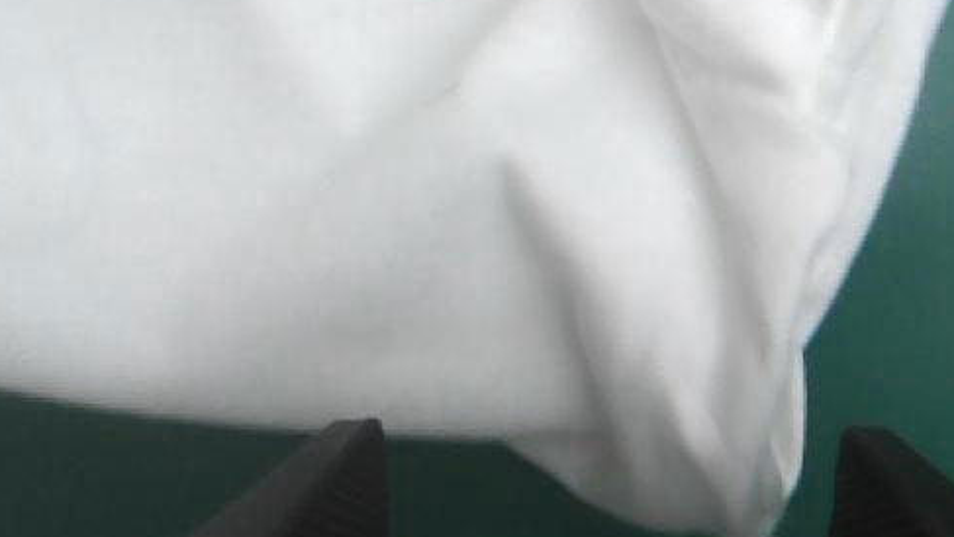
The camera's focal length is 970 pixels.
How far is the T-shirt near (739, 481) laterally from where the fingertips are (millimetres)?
19 millimetres to the right
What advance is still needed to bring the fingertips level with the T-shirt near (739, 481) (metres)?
0.019 metres
